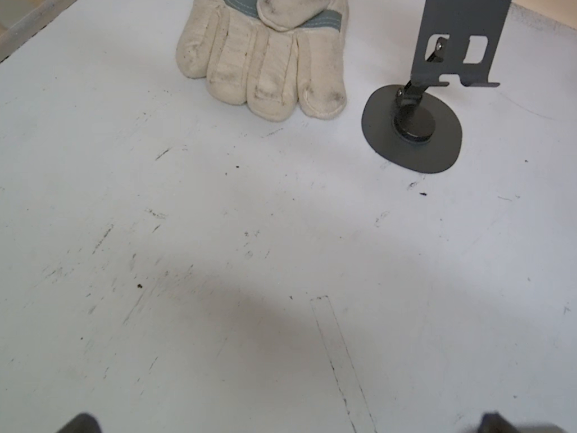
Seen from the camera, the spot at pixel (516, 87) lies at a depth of 0.345 metres.
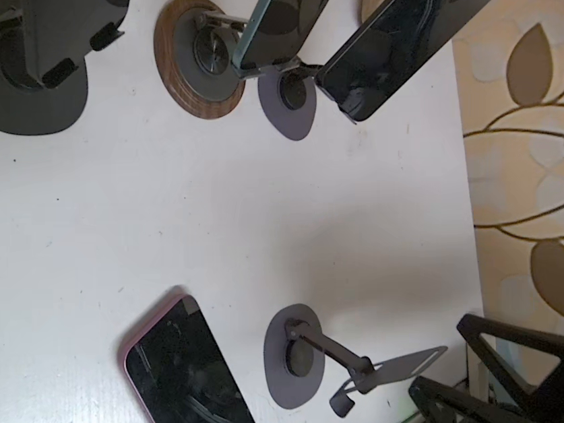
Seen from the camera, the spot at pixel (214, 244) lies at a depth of 0.350 metres.
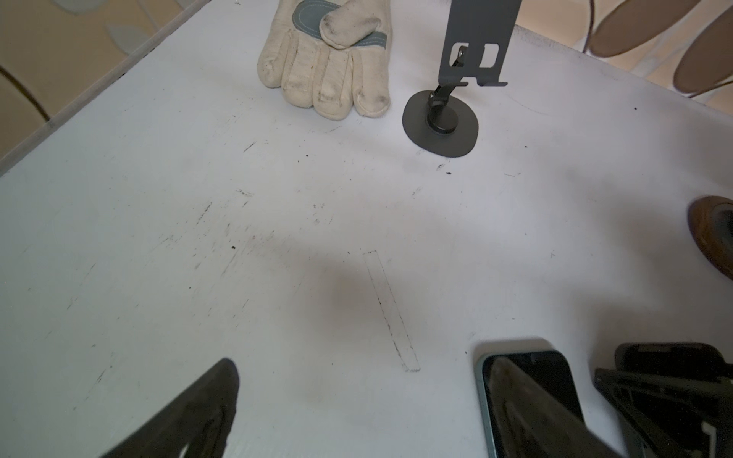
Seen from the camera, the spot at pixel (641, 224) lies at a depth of 0.258 metres.
